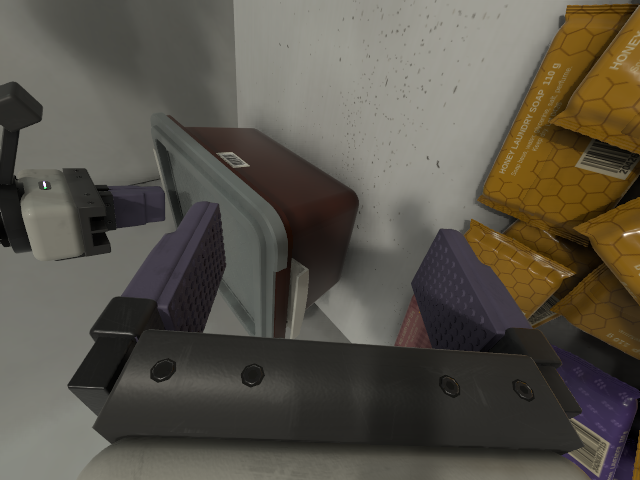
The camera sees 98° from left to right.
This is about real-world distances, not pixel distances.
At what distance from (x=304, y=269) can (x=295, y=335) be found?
10.0 centimetres

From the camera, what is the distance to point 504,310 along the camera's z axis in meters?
0.090

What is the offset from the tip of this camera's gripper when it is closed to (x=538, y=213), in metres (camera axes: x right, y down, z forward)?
(0.137, -0.021, 0.048)

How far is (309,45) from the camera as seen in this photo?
301 millimetres

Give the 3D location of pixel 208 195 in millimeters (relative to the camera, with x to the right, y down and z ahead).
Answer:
(-125, -50, 313)

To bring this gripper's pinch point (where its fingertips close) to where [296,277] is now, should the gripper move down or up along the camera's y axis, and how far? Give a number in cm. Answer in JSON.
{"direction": "down", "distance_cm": 3.2}

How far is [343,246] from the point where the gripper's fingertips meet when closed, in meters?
0.225

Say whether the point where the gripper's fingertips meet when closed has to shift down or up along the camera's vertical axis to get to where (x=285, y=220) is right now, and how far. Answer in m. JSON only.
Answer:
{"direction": "up", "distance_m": 0.020}

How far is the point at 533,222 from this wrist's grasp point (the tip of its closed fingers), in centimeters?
15.0

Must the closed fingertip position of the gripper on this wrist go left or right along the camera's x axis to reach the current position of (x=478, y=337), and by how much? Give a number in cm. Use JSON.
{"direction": "right", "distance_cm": 4.9}

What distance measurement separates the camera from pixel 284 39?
32.5 cm

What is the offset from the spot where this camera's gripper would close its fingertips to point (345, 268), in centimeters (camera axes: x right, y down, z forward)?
(3.3, 3.7, 26.3)

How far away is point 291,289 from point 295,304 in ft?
0.064

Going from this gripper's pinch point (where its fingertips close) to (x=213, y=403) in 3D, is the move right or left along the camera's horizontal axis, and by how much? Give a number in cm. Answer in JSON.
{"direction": "left", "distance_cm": 2.4}

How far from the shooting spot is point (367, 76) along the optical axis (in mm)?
262

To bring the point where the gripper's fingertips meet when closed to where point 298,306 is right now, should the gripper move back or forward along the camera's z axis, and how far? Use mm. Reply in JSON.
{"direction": "forward", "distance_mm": 146}

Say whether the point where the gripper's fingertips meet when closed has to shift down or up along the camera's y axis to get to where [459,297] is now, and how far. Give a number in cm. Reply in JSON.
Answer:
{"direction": "down", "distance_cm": 1.8}

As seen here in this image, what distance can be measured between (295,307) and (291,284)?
0.023 metres

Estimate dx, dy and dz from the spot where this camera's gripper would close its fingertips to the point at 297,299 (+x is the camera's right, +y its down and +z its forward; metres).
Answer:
(-0.025, 0.053, 0.135)

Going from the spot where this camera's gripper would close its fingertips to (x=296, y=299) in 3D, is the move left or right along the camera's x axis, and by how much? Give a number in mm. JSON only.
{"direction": "left", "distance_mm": 26}
